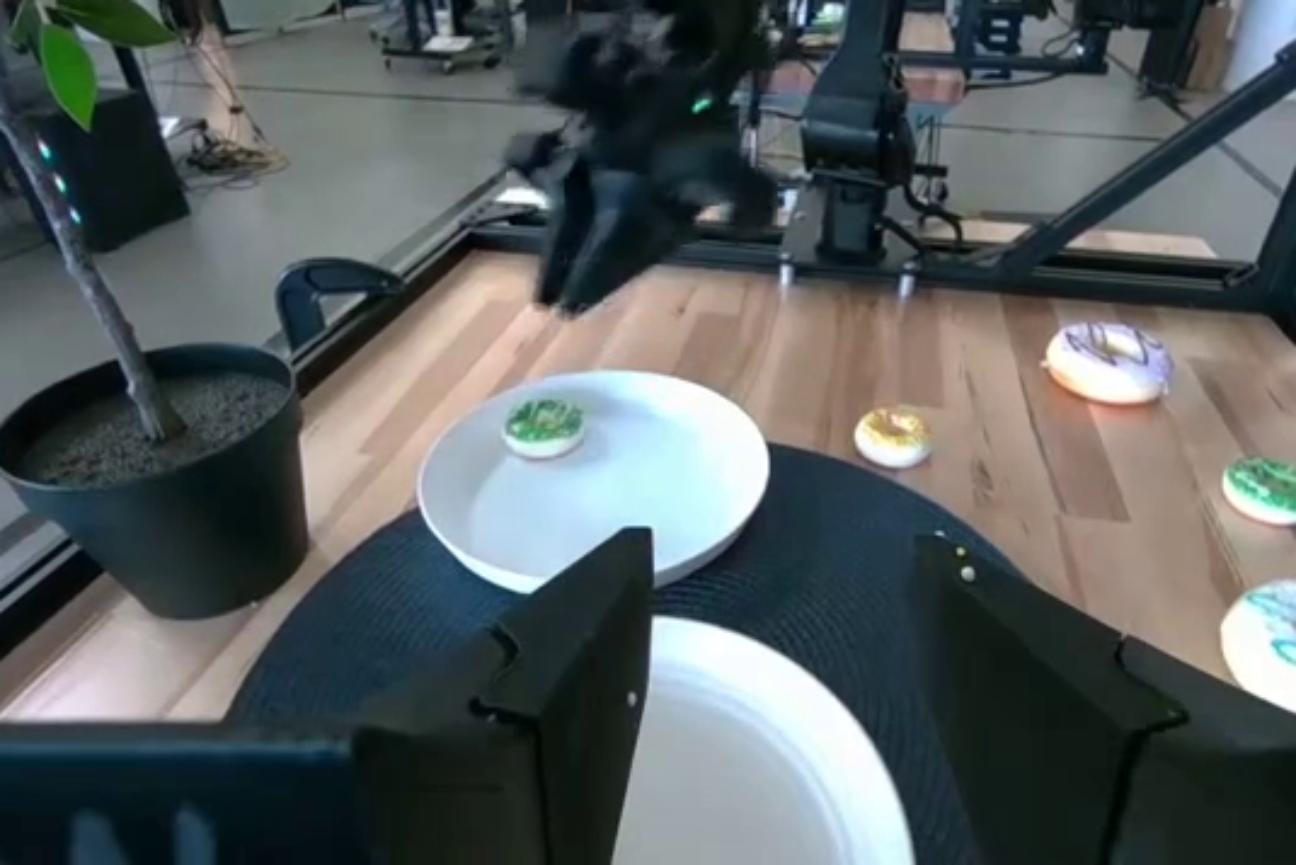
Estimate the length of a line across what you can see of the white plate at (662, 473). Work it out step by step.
Actual size ≈ 19.0 cm
Opposite edges: (419, 486), (765, 473)
Size in the image = √((765 − 419)² + (486 − 473)²) = 346 px
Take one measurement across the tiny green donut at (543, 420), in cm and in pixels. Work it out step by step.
Actual size ≈ 4.7 cm
Opposite edges: (507, 421), (582, 421)
Size in the image = 582 − 507 = 75 px
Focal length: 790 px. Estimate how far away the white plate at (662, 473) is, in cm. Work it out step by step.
Depth = focal length × actual size ÷ size in the image = 790 × 19.0 ÷ 346 = 43.4 cm
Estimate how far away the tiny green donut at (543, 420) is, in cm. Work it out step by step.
Depth = focal length × actual size ÷ size in the image = 790 × 4.7 ÷ 75 = 49.5 cm
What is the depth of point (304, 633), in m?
0.37
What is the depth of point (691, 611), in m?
0.39
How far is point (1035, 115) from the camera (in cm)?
395.8
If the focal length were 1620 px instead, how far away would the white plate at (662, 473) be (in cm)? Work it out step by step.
Depth = focal length × actual size ÷ size in the image = 1620 × 19.0 ÷ 346 = 89.0 cm
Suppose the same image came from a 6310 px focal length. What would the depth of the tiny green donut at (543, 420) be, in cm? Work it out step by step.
Depth = focal length × actual size ÷ size in the image = 6310 × 4.7 ÷ 75 = 395.4 cm
